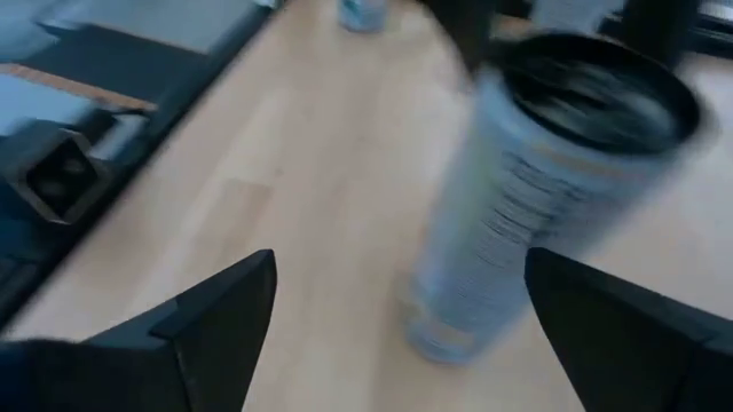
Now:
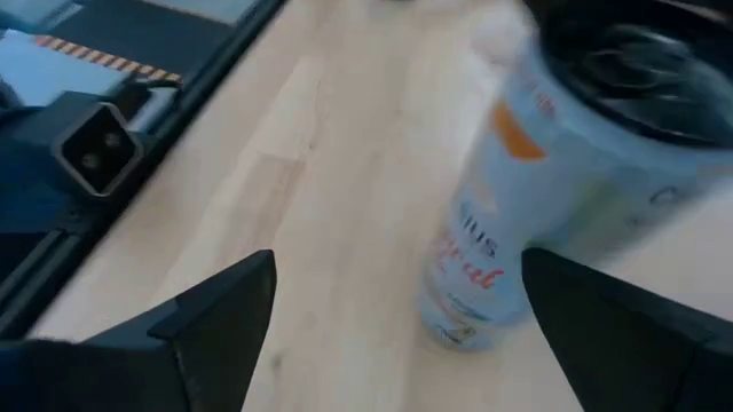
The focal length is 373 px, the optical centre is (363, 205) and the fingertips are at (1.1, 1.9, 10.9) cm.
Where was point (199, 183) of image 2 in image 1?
[164, 209]
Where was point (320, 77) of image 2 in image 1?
[288, 105]
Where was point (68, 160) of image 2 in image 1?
[30, 188]
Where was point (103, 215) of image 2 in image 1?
[61, 244]
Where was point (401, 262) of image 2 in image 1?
[374, 278]
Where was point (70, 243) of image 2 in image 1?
[27, 271]
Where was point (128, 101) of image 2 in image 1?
[93, 128]
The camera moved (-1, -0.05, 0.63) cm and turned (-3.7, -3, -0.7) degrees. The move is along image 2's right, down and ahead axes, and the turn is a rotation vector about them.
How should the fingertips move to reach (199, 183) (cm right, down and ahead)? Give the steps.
Same point in image 1: (164, 209)
Lens distortion: small
With the camera's turn undone = (164, 209) rotated by (3.7, 3, 0.7) degrees = (188, 183)
Parallax in x = 188 - 199 = -11 px
Pixels from centre = 188 - 363 = -175 px
Depth = (focal length * move right - pixels from centre * move ahead) / parallax = (373 * (-1) - (-175) * 0.63) / (-11) = (-373 - (-110.25)) / (-11) = -262.75 / (-11) = 23.9 cm
Right of the camera = (x - centre x) * depth / focal length = (199 - 363) * 23.9 / 373 = -10.5 cm
Down from the camera = (y - centre y) * depth / focal length = (183 - 205) * 23.9 / 373 = -1.4 cm
Offset = (right, down, depth) - fingertips = (-10.5, -1.4, 23.9) - (1.1, 1.9, 10.9) = (-11.6, -3.3, 13.0) cm
Is that point where the fingertips would close? no
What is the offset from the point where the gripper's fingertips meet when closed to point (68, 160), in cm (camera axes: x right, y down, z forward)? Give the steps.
Same point in image 1: (30, 188)
Lens distortion: small
With the camera's turn undone = (30, 188) rotated by (3.7, 3, 0.7) degrees = (62, 161)
Parallax in x = 62 - 68 = -6 px, too small to triangulate
Depth ≈ 19.3 cm
Right of the camera ≈ -15.5 cm
Down from the camera ≈ -2.3 cm
Offset = (right, down, depth) - fingertips = (-15.5, -2.3, 19.3) - (1.1, 1.9, 10.9) = (-16.6, -4.2, 8.4) cm
Is that point where the fingertips would close? no
